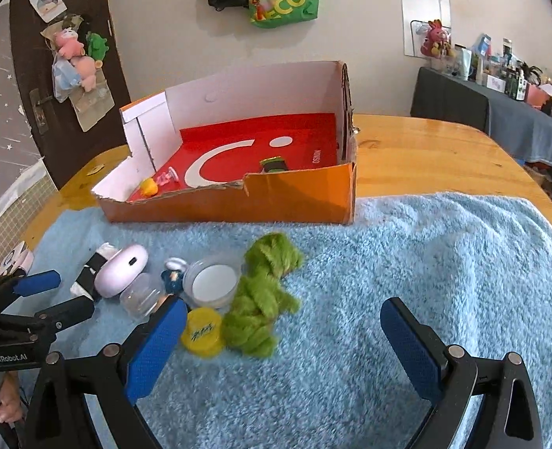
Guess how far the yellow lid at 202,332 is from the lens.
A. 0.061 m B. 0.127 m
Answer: B
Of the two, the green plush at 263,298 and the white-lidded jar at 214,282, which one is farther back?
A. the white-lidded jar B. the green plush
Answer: A
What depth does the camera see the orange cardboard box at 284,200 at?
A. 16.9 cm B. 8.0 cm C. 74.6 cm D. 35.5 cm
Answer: A
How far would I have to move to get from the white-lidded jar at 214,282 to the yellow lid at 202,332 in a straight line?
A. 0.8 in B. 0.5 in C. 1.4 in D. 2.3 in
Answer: C
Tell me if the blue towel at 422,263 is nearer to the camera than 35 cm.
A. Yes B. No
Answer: A
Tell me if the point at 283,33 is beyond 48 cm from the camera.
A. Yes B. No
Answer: A
